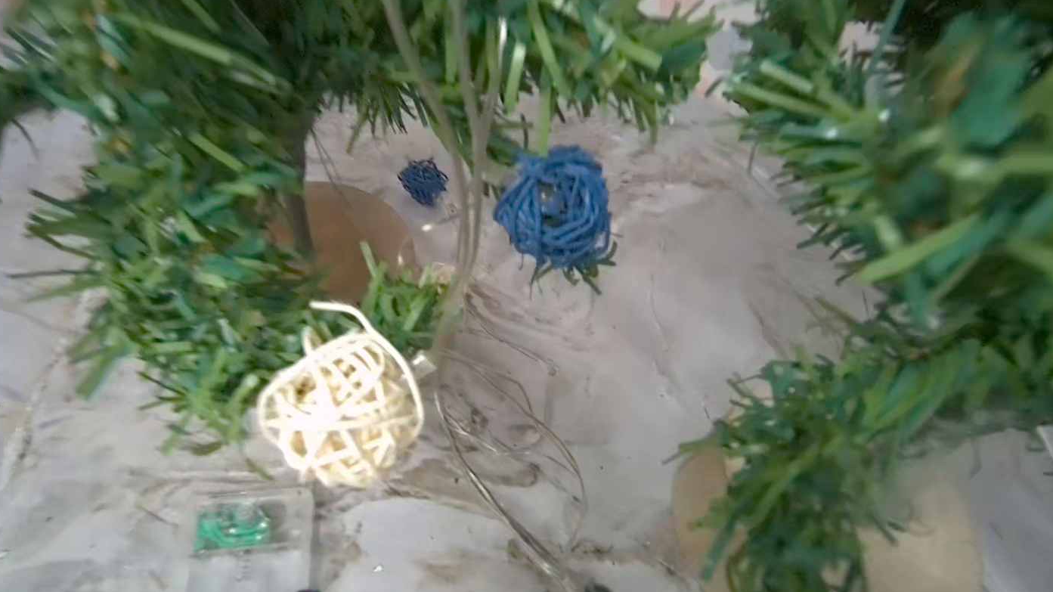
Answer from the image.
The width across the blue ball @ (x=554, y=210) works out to 1.2 in.
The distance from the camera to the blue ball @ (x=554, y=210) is 5.0 in.
